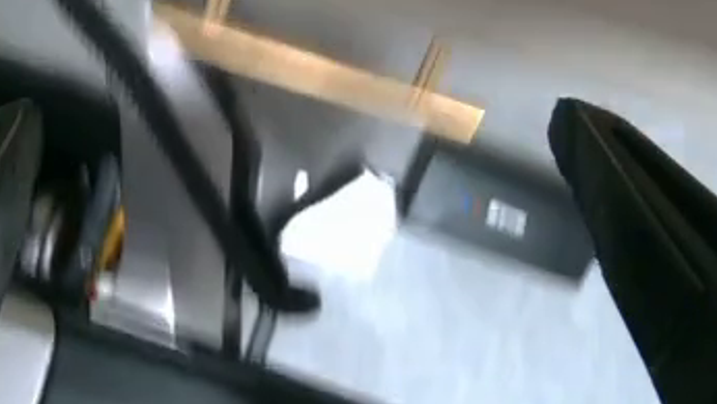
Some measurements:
Check whether the distance from the camera to pixel 7,384 exceeds 200 mm.
yes
What's the range from the camera to pixel 3,63? Answer in millimeters. Tell me briefly.
About 445 mm.
Hey, which is nearer the camera, pixel 65,311 or pixel 21,44? Answer in a sentence.
It looks like pixel 65,311 is nearer.
